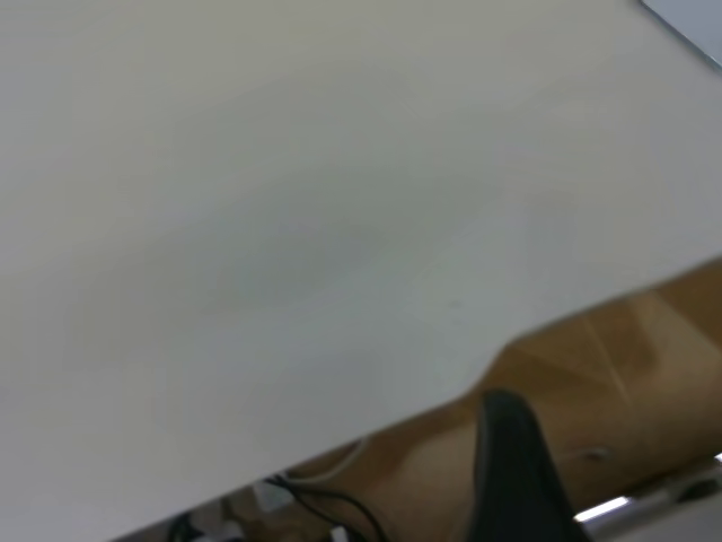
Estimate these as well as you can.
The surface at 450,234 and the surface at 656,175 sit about fifteen centimetres from each other.
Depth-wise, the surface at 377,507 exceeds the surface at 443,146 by sixty-eight centimetres.
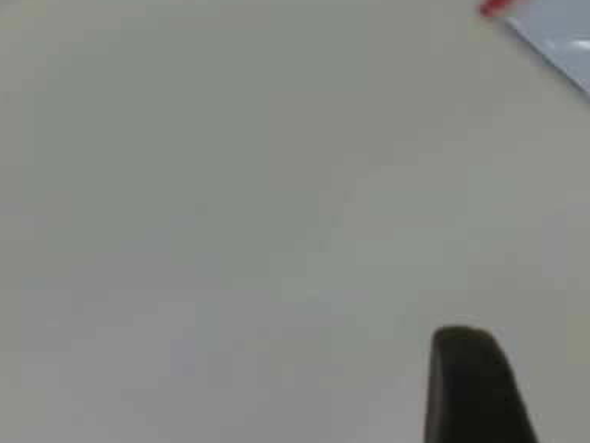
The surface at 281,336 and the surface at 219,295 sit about five centimetres from each other.
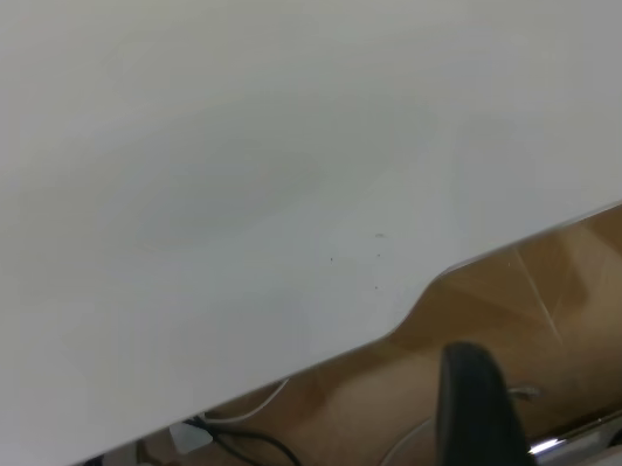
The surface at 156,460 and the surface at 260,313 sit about eighty-four centimetres from each other.
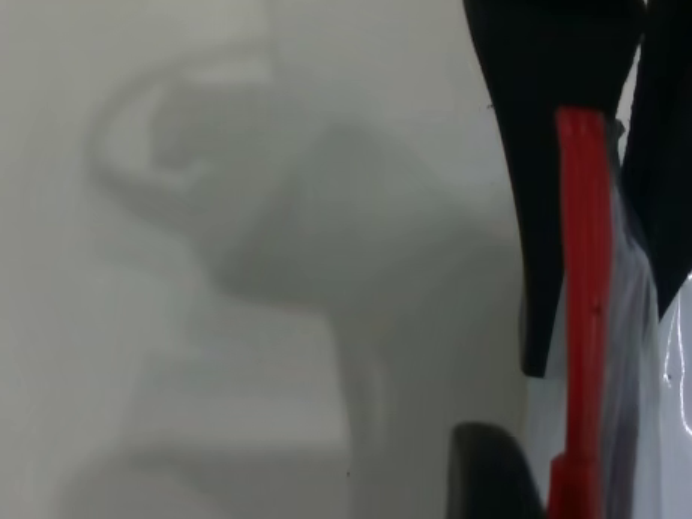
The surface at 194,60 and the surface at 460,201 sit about nine centimetres from each other.
